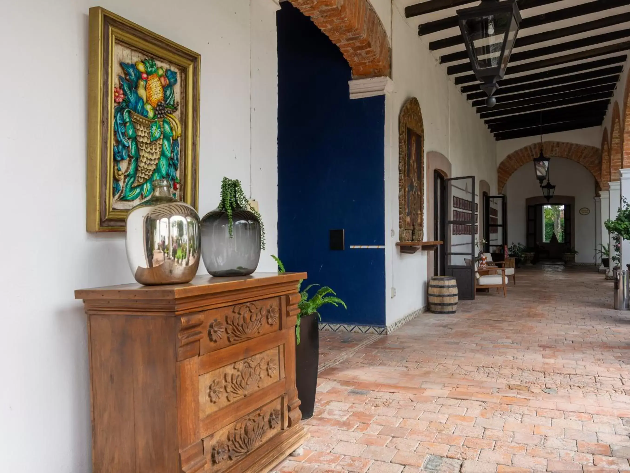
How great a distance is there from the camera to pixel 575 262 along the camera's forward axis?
18.5 metres

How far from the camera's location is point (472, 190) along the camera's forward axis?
7514mm

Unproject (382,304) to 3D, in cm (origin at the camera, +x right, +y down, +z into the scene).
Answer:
(75, 76, 593)

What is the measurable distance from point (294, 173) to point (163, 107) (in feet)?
12.5

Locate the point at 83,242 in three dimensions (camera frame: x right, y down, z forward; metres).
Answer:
(-0.97, 0.03, 2.24)

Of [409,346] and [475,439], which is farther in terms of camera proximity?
[409,346]

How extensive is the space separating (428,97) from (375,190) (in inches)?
103

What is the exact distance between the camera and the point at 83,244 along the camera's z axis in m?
2.24

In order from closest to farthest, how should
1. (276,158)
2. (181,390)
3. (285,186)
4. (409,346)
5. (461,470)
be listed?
(181,390) < (461,470) < (276,158) < (409,346) < (285,186)

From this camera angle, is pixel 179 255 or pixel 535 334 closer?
pixel 179 255

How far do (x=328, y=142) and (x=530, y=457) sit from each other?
13.9 ft

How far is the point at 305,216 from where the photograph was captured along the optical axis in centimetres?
628

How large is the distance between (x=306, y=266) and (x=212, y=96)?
3488 mm

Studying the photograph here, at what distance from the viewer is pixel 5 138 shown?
1924 mm

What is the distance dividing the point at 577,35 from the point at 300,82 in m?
4.69

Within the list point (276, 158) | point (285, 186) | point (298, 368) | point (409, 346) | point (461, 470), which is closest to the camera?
point (461, 470)

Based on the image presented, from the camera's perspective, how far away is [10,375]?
193 cm

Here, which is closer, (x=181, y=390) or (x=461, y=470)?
(x=181, y=390)

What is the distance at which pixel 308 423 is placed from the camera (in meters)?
3.15

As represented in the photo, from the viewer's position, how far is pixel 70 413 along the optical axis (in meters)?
2.16

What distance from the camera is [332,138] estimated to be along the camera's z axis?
20.2 feet

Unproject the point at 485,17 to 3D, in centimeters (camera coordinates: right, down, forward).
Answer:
(101, -129, 315)

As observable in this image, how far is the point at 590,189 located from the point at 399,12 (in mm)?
14491
